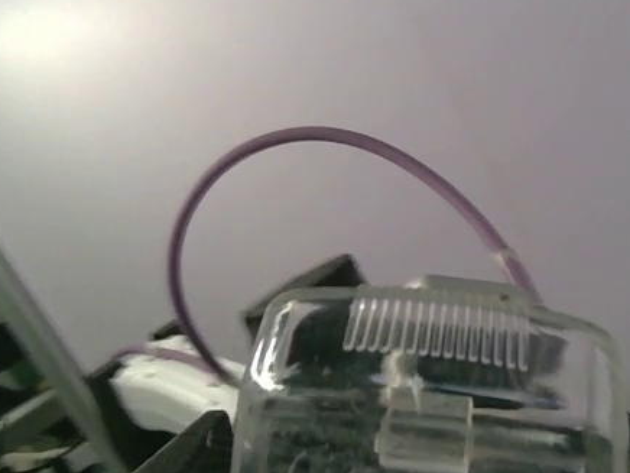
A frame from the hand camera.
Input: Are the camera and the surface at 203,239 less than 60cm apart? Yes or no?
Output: no
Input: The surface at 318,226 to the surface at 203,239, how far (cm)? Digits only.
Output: 14.2
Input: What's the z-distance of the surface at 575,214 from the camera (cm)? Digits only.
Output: 73.9
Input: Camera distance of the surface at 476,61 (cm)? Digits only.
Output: 72.4
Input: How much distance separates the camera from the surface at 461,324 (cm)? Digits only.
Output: 7.3
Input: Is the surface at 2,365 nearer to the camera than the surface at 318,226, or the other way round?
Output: surface at 318,226
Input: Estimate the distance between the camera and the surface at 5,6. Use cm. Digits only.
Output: 77.3
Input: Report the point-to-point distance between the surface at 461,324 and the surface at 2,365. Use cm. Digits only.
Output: 98.2
